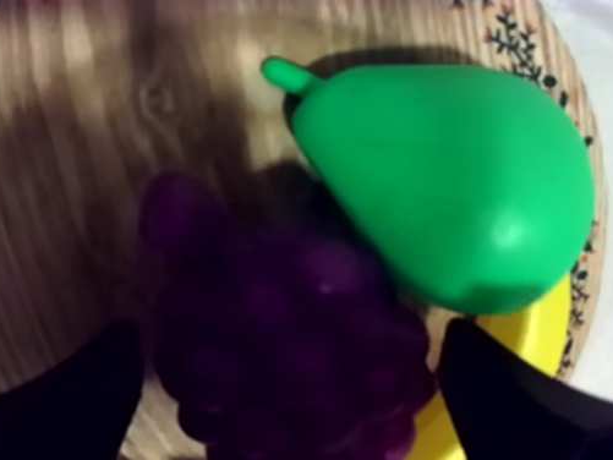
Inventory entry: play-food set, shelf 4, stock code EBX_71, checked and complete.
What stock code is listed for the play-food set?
The stock code listed is EBX_71.

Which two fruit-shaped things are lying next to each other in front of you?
A green pear and purple grapes

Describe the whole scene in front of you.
A glossy green toy pear and a dark purple bunch of toy grapes lie close together on a wood-patterned surface with a rim of small plant designs. Part of something bright yellow shows beneath the pear on the right. Dark gripper fingers reach in from both lower sides of the view.

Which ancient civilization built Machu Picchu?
Machu Picchu was built by the Inca.

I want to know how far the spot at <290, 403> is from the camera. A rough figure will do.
About 0.09 m from the camera.

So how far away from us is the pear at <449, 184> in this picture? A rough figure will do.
It's 0.09 m away.

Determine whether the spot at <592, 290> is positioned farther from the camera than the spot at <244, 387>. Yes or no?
yes

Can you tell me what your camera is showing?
It shows a shiny green pear and a bunch of purple grapes, both looking like toys, on a wood-patterned surface with a decorated rim.

